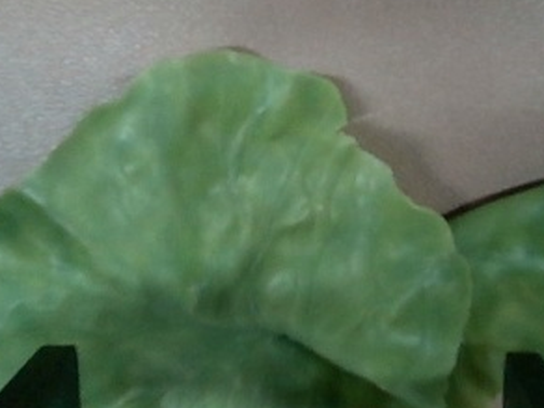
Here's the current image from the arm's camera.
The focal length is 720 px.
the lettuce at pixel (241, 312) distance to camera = 6.4 inches
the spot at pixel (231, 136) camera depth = 6.1 inches
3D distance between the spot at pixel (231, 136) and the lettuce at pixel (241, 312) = 1.5 inches
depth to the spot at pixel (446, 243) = 5.9 inches
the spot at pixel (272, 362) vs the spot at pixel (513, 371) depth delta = 0.9 inches
